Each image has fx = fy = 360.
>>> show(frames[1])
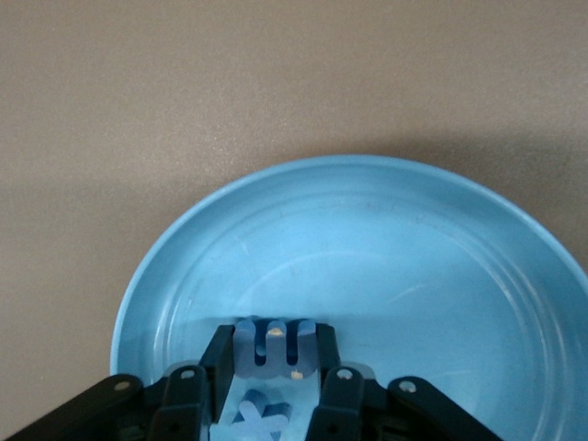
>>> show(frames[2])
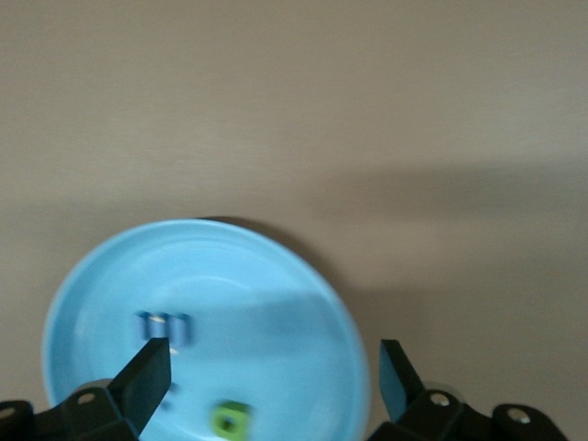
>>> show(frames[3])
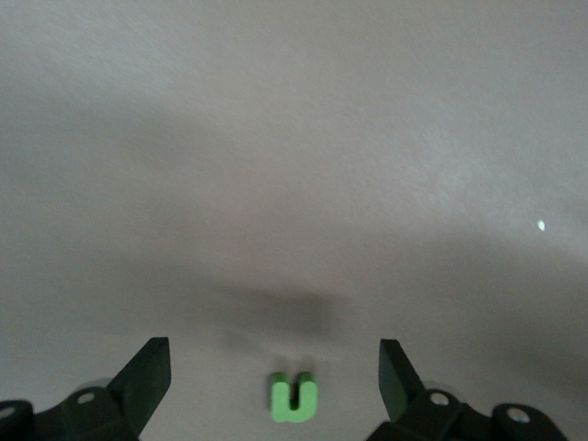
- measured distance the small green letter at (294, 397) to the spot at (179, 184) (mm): 125
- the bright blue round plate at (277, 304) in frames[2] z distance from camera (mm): 224
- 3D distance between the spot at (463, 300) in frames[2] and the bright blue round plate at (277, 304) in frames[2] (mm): 115
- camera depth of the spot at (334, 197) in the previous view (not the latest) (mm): 217
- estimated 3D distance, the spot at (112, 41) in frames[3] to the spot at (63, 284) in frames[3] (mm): 114
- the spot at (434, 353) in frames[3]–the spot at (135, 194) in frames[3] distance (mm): 172
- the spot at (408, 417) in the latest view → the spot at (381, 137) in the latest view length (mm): 118
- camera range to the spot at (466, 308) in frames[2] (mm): 217
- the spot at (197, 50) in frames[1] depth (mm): 151
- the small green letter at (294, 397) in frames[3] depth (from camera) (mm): 188
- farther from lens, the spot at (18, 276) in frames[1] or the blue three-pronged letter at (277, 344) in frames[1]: spot at (18, 276) in frames[1]
